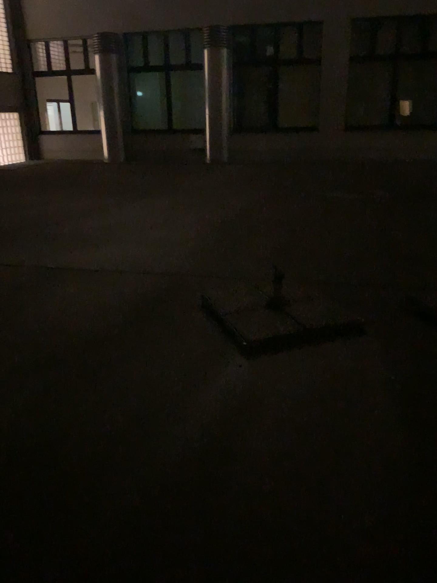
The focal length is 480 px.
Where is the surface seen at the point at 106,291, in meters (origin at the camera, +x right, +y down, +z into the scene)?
(-0.90, 0.05, 3.93)

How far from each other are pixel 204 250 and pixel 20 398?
2712mm

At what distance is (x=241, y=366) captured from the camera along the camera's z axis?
2801mm

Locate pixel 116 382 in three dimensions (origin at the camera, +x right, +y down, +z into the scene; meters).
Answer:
(-0.56, 0.54, 2.68)

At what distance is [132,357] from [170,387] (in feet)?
1.37

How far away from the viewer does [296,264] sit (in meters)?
4.45

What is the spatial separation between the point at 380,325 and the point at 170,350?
1409 millimetres

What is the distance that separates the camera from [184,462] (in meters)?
2.07

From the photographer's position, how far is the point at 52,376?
9.04 ft

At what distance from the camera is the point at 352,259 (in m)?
4.58

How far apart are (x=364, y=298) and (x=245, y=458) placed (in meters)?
1.98

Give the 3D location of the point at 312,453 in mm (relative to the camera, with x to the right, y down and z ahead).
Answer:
(409, 729, 2100)

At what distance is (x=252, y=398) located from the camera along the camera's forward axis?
2.50 m

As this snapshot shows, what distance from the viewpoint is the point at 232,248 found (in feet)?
16.3

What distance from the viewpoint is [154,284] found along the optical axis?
4.05 metres

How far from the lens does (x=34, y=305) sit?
146 inches
